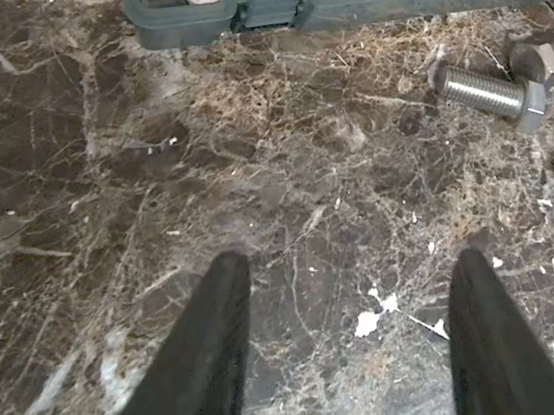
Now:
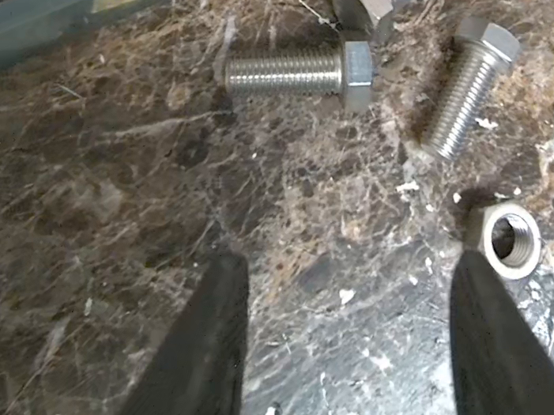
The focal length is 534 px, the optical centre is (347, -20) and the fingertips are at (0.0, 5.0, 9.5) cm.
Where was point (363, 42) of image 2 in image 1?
[541, 85]
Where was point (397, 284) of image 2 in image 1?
[531, 268]
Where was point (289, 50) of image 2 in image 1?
[486, 76]
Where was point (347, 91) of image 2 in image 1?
[524, 115]
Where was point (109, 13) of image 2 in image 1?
[372, 16]
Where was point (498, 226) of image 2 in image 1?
out of view
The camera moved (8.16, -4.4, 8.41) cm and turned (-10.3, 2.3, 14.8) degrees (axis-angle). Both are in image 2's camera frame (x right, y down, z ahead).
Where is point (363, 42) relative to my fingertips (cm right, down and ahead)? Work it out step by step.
Same point in image 1: (541, 85)
Lens distortion: small
Without the rotation = (541, 85) rotated by (10.3, -2.3, -14.8) degrees = (523, -61)
Disparity in x = 523 - 363 = 160 px
Pixels from centre = 523 - 347 = 176 px
Depth = (focal length × move right - pixels from centre × move ahead) / disparity = (534 × 8.16 - 176 × 8.41) / 160 = (4357.44 - 1480.16) / 160 = 2877.28 / 160 = 18.0 cm
Right of the camera = (x - centre x) × depth / focal length = (363 - 347) × 18.0 / 534 = 0.5 cm
Down from the camera = (y - centre y) × depth / focal length = (42 - (-20)) × 18.0 / 534 = 2.1 cm
Offset = (right, down, depth) - fingertips = (0.5, 2.1, 18.0) - (0.0, 5.0, 9.5) = (0.5, -2.9, 8.5) cm
Would closing now pinch that exact spot? no
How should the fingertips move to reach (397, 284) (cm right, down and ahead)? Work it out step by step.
Same point in image 1: (531, 268)
Lens distortion: small
Without the rotation = (531, 268) rotated by (10.3, -2.3, -14.8) degrees = (546, 104)
Disparity in y = 104 - 284 = -180 px
Pixels from centre = 104 - (-20) = 124 px
Depth = (focal length × move down - pixels from centre × move ahead) / disparity = (534 × (-4.4) - 124 × 8.41) / (-180) = (-2349.6 - 1042.84) / (-180) = -3392.44 / (-180) = 18.8 cm
Right of the camera ≈ 1.7 cm
Down from the camera ≈ 10.1 cm
Offset = (right, down, depth) - fingertips = (1.7, 10.1, 18.8) - (0.0, 5.0, 9.5) = (1.7, 5.1, 9.3) cm
Would closing now pinch that exact spot? no
